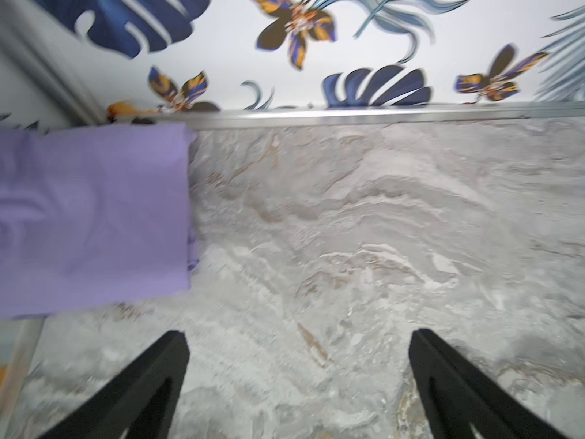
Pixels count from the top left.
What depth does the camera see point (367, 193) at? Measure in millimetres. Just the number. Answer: 345
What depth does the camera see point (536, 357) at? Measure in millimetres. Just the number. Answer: 268
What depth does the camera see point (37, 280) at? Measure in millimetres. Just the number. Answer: 244
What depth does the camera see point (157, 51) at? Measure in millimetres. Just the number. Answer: 332
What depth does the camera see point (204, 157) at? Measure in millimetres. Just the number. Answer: 366
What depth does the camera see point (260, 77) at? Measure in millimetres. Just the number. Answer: 376
